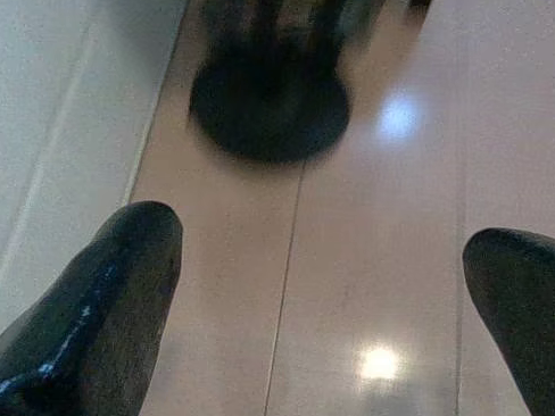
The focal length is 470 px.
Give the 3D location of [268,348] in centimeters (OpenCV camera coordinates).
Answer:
(-1.3, 21.5, 71.4)

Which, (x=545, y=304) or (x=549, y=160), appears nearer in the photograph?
(x=545, y=304)

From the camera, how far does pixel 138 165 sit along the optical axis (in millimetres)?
791

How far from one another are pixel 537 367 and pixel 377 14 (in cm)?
85.8

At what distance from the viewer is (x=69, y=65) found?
52.2 cm

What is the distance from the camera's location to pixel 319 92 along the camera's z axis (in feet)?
2.709

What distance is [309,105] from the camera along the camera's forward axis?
0.820 metres

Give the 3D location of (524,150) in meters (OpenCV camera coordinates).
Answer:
(0.437, -0.102, 0.792)

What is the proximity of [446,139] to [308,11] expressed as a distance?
0.332 metres

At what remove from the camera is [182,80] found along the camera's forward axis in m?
0.870

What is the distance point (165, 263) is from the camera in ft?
0.298

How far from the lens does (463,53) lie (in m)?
0.854

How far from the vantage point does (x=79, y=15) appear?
52.7 cm

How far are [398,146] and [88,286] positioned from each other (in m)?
0.793

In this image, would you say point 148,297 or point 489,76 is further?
point 489,76

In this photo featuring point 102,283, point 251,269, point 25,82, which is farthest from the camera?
point 251,269

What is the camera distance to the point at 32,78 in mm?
464

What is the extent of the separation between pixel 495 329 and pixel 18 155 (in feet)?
1.571

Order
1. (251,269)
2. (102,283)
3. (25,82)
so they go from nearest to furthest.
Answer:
(102,283)
(25,82)
(251,269)

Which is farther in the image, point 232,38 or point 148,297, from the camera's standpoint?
point 232,38

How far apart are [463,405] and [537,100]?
0.548 m

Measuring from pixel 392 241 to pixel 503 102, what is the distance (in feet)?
1.104

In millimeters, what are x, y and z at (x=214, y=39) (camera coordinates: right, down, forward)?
(-119, -320, 879)
